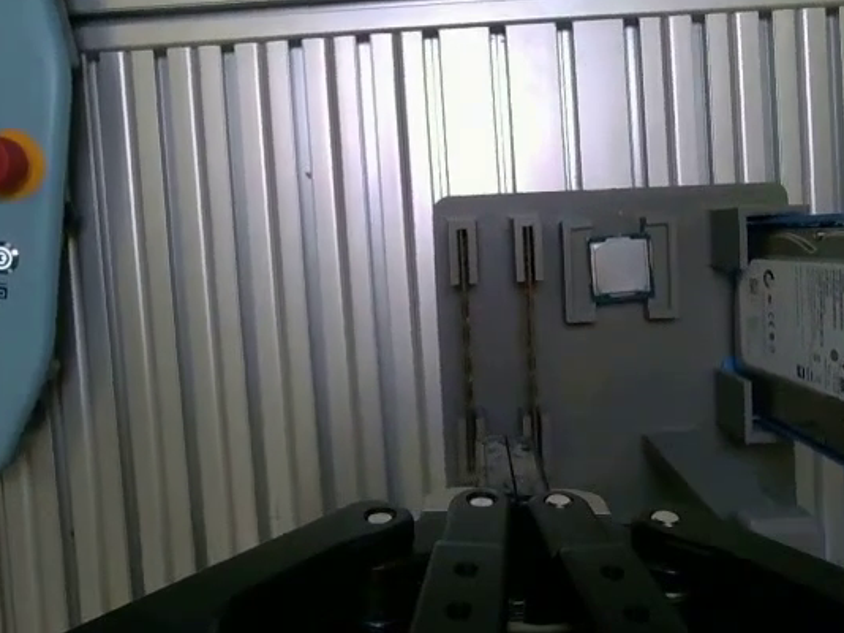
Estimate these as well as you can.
Query: Suppose I mirror this picture across its horizontal axis. Would the hard drive then appear on the right or left? Format: JSON
Result: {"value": "right"}
Query: From the camera's view, which side of the hard drive faces away from the ram, right or left, so a sideways reach there won't hit the ram? Format: JSON
Result: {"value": "right"}
Query: If a cursor moved straight across the picture from left to right, would it pass the teach pendant before the ram? Format: JSON
Result: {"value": "yes"}
Query: Which of the gray fixture or the teach pendant has the larger y coordinate if y increases upward in the image? Format: JSON
Result: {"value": "the teach pendant"}
Query: To narrow the gap between the gray fixture and the teach pendant by nudging only the teach pendant, which side of the teach pendant do you touch, left or right, in the camera's view? Format: JSON
Result: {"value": "left"}
Query: A card covers exactly one half of the image, right or left. Which half must it be if the square processor chip at pixel (618,269) is showing? Format: JSON
Result: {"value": "left"}
